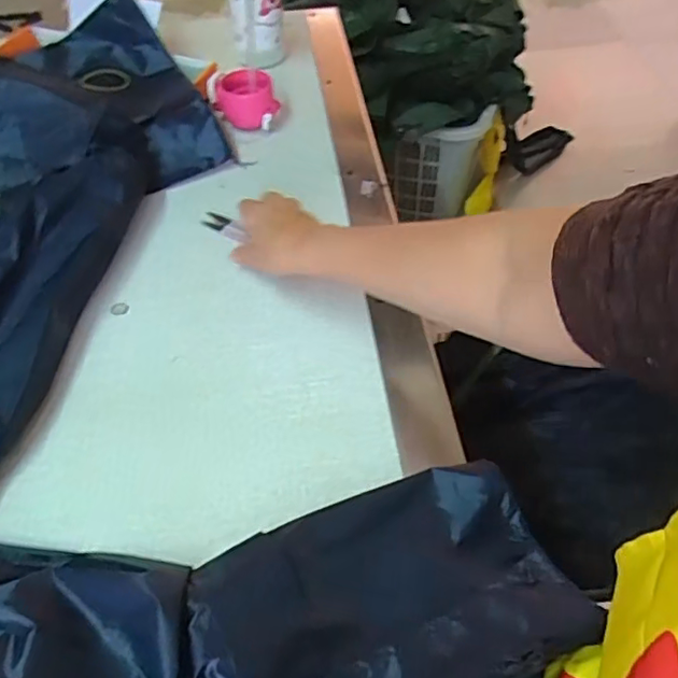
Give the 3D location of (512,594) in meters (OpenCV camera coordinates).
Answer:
(0.107, 0.157, 0.390)

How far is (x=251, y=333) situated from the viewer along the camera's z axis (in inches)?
22.45

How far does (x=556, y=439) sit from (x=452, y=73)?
2.792ft

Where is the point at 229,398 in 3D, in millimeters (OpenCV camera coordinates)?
(-95, 51, 532)

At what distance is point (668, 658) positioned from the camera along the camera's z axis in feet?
0.697

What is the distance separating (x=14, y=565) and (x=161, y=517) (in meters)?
0.103

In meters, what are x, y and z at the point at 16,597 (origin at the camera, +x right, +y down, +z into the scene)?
(-0.198, 0.158, 0.376)

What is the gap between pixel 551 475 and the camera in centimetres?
116.1

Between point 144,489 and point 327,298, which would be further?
point 327,298

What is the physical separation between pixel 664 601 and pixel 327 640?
214 mm

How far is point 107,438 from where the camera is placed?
1.679 feet

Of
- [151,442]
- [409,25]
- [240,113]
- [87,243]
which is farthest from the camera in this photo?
[409,25]

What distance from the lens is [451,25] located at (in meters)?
1.410

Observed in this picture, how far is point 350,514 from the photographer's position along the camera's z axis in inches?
17.41

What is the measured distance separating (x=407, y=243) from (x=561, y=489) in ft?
2.888

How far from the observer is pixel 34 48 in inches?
34.65

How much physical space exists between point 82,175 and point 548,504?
92.4cm

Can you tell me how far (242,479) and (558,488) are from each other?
847mm

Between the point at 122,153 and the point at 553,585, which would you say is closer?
the point at 553,585

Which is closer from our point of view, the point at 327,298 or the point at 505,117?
the point at 327,298

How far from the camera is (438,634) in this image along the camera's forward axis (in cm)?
38.5

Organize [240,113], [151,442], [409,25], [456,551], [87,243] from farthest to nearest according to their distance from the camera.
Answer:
[409,25], [240,113], [87,243], [151,442], [456,551]

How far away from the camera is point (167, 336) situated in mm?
575
